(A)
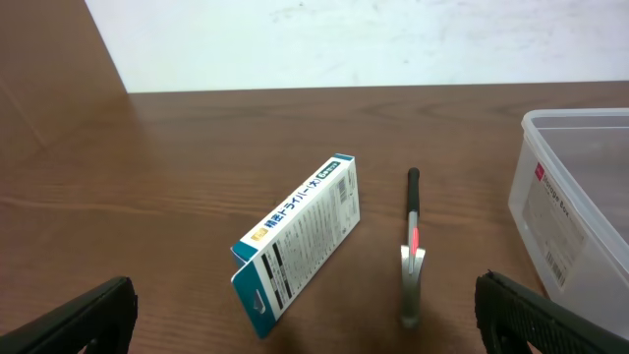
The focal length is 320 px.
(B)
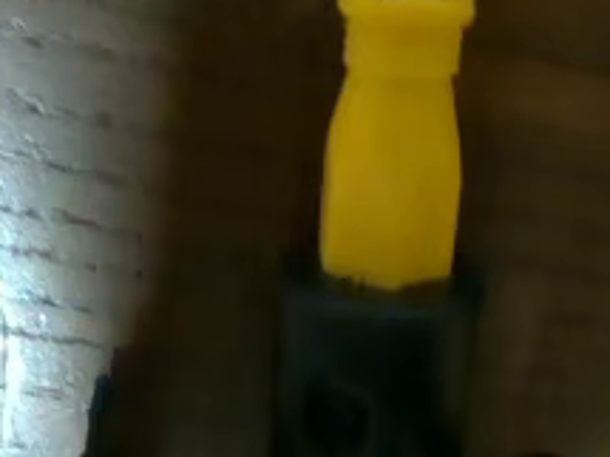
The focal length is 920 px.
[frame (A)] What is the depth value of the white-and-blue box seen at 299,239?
Looks like 24.4 cm.

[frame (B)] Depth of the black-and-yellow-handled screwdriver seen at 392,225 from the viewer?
About 7.5 cm from the camera.

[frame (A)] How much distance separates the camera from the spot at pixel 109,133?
I'd estimate 54.7 cm.

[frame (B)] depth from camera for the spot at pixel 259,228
8.8 cm from the camera.

